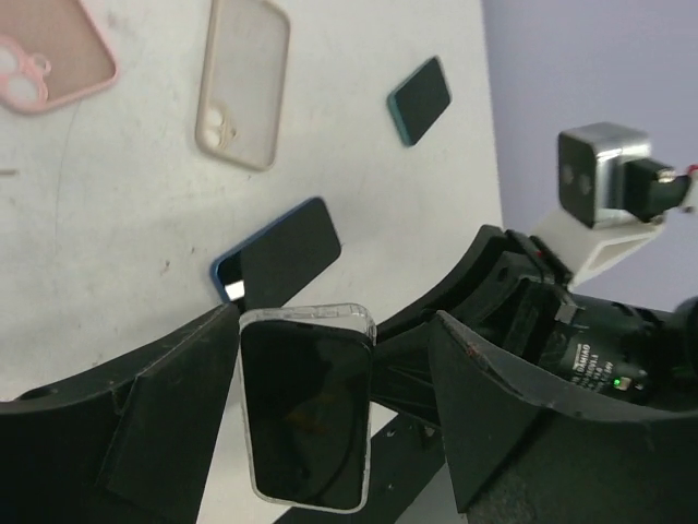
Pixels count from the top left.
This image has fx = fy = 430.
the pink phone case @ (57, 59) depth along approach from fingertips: 18.7 centimeters
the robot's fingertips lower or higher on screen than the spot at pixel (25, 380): higher
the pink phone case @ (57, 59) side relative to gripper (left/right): left
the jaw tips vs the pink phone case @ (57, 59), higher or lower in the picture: lower
